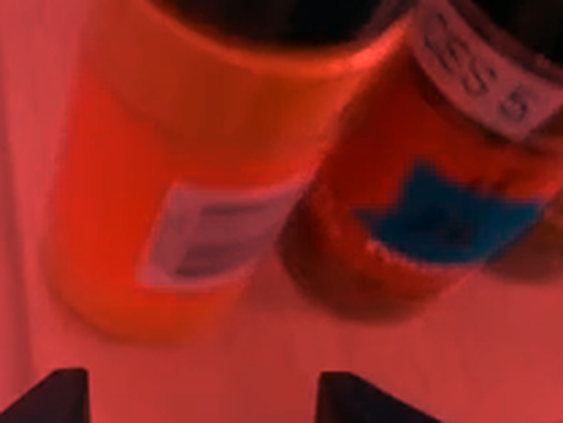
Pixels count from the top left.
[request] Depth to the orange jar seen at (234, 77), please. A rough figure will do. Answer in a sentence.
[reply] The orange jar seen at (234, 77) appears at a camera distance of 118 millimeters.
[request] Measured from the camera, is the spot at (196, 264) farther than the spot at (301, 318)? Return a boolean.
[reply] false
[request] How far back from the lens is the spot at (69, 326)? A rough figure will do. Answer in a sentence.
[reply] The z-distance from the camera to the spot at (69, 326) is 179 millimeters.
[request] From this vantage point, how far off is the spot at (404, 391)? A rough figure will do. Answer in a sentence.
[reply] The camera depth at the spot at (404, 391) is 198 millimeters.
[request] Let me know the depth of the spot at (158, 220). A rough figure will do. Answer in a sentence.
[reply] In camera coordinates, the spot at (158, 220) has a depth of 145 millimeters.
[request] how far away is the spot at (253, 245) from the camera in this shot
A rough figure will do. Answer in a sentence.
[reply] The camera depth at the spot at (253, 245) is 159 millimeters.
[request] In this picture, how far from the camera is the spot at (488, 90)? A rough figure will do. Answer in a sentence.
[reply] The camera is separated from the spot at (488, 90) by 146 millimeters.
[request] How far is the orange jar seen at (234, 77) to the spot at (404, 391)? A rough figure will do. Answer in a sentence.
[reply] The distance separating the orange jar seen at (234, 77) and the spot at (404, 391) is roughly 104 millimeters.
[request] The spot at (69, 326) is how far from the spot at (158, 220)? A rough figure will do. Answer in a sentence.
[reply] The Euclidean distance from the spot at (158, 220) to the spot at (69, 326) measures 47 millimeters.
